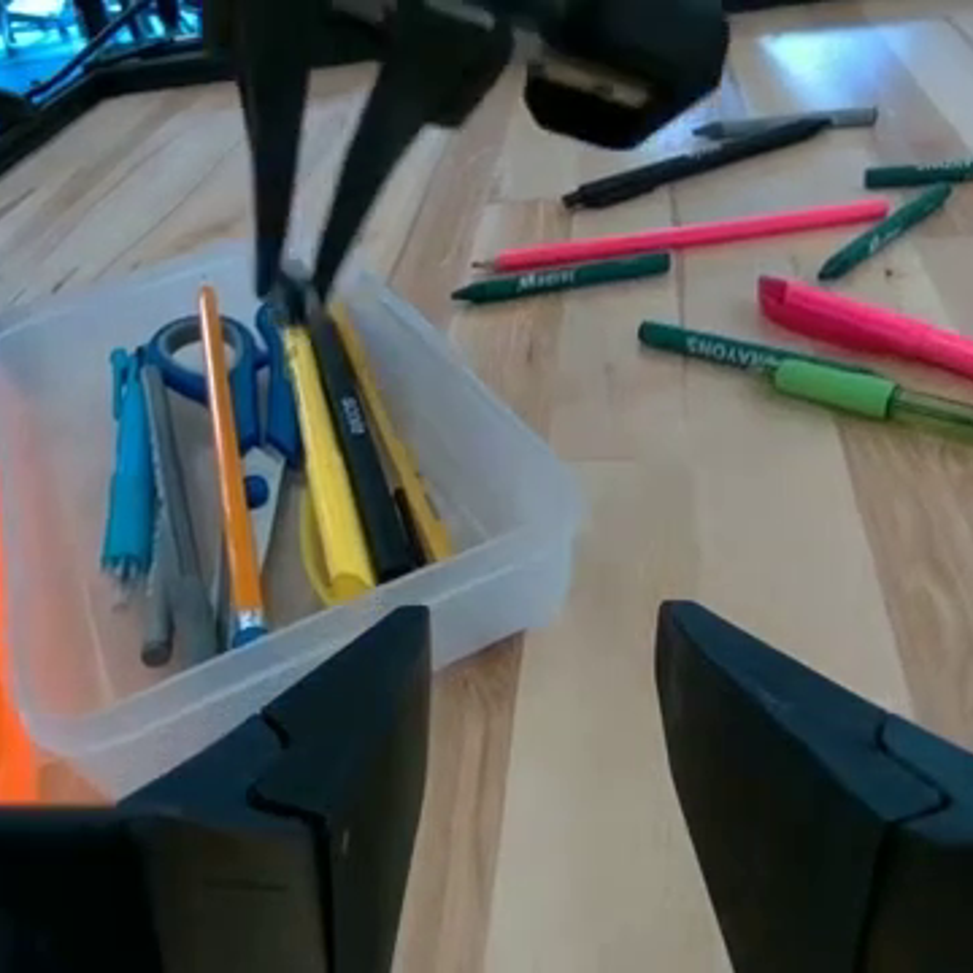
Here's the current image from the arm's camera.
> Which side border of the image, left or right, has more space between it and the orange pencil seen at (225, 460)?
right
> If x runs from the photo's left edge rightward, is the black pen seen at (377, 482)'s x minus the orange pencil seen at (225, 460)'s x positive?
yes
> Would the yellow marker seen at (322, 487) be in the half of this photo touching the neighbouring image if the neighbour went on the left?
yes
